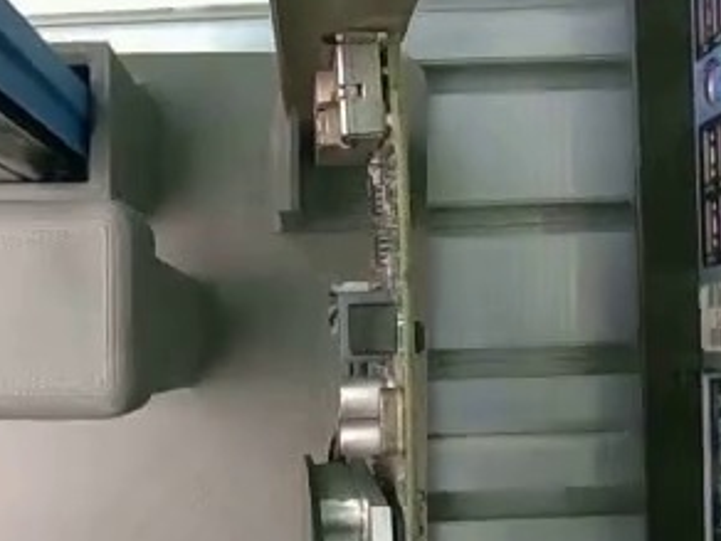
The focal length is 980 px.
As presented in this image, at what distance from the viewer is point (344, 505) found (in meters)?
0.139

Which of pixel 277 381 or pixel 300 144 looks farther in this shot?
pixel 277 381

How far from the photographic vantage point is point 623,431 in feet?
0.892

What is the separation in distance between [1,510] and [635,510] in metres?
0.176

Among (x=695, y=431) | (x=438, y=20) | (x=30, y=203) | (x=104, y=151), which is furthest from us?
(x=438, y=20)

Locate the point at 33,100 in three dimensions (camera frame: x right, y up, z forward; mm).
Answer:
(-65, 34, 193)

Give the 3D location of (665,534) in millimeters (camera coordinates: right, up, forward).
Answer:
(81, -70, 256)

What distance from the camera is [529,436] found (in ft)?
0.892

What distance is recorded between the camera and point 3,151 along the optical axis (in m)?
0.201

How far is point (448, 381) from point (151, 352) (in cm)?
14.6

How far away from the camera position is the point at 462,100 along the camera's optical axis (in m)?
0.278

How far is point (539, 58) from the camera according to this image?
0.279 metres

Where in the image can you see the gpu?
(376, 376)

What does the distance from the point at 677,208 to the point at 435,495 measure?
0.329ft

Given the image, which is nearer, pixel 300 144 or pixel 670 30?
pixel 300 144

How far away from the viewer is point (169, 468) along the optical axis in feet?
0.859

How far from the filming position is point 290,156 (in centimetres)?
23.2

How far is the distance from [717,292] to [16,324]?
182 mm
